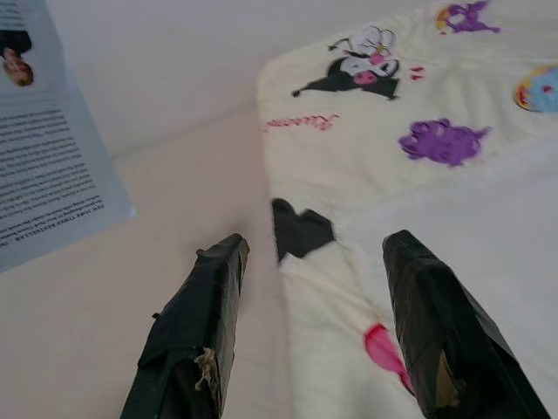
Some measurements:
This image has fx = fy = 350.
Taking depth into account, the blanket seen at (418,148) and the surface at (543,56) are 10.5 in apart.
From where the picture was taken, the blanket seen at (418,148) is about 18.8 in away.
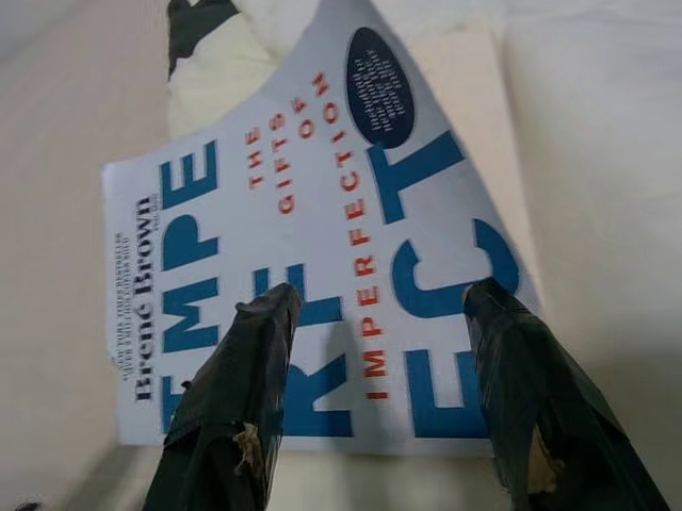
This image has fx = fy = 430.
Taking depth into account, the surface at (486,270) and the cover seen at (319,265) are 2.2 in apart.
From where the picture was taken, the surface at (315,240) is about 5.9 in away.
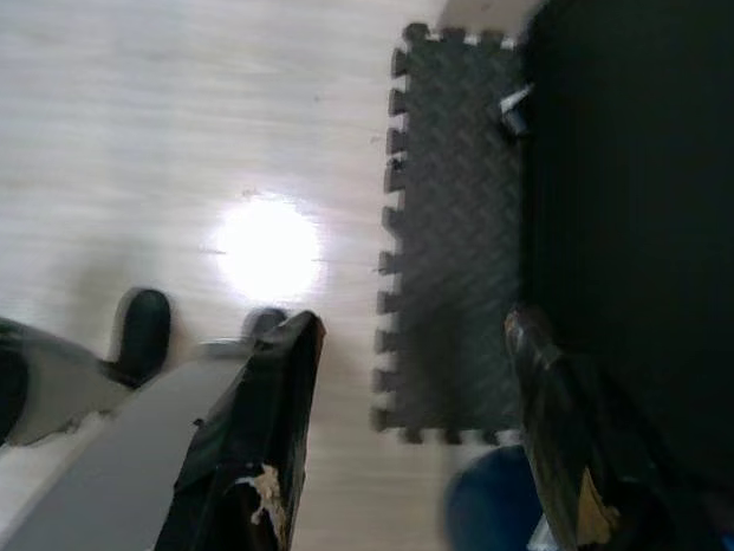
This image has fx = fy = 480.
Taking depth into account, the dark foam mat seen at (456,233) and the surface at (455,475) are 13.2 in apart.
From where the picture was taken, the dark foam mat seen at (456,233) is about 25.8 in away.
